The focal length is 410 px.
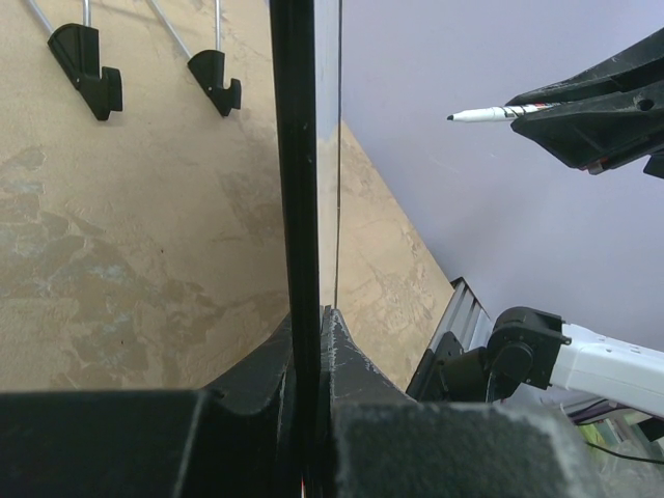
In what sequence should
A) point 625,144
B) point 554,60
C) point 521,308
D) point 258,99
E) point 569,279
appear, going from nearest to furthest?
point 625,144 → point 521,308 → point 258,99 → point 554,60 → point 569,279

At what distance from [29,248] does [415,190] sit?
0.61m

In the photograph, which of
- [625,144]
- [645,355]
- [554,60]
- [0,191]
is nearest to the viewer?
[0,191]

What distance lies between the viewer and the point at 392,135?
28.82 inches

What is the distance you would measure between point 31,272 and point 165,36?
325mm

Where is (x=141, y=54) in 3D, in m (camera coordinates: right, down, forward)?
(-0.194, -0.195, 0.394)

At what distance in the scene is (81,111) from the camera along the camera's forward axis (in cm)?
30.7

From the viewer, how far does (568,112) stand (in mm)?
275

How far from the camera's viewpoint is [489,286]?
2.446 feet

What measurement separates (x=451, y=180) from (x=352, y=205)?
0.23m

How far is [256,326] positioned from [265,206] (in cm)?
14.0

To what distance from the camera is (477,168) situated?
0.69 metres

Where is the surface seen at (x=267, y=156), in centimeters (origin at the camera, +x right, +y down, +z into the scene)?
(-8.4, -11.3, 47.4)

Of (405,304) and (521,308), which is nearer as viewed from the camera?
(521,308)

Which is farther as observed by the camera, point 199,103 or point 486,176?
point 486,176

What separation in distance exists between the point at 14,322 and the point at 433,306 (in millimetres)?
517

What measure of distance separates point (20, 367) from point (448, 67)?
682 mm

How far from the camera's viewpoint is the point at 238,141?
0.44 meters

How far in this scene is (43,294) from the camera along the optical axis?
0.742 feet

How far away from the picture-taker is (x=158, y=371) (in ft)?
0.83

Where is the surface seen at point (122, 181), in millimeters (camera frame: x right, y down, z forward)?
(-164, -54, 304)

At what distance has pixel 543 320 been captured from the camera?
454mm

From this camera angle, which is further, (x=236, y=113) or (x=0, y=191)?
(x=236, y=113)
